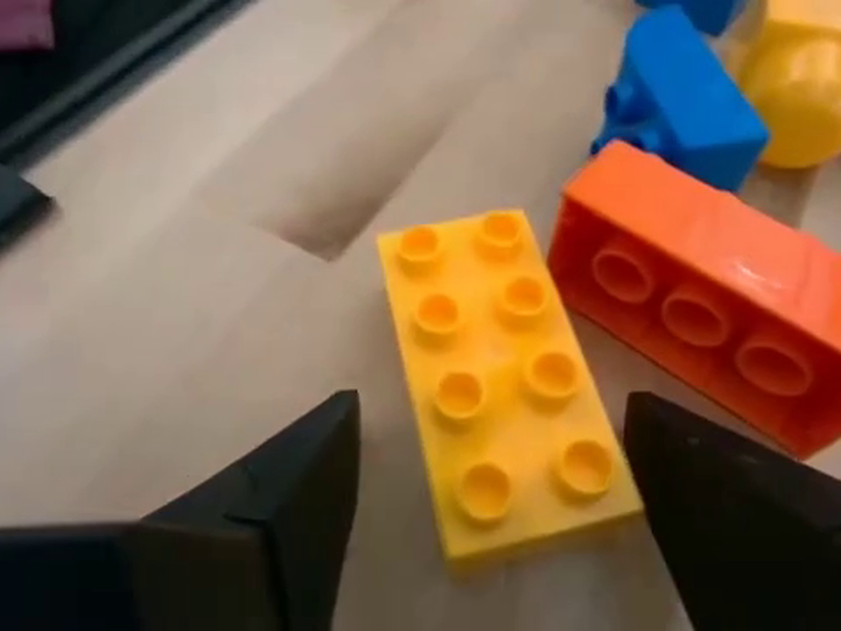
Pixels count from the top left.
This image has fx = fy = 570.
1. Is this statement false or true: the orange brick at pixel column 749, row 316 is not to the right of the yellow brick at pixel column 507, row 384?
A) false
B) true
A) false
2. In this photo, which edge of the orange brick at pixel column 749, row 316 faces toward the yellow brick at pixel column 507, row 384: right or left?
A) left
B) right
A) left
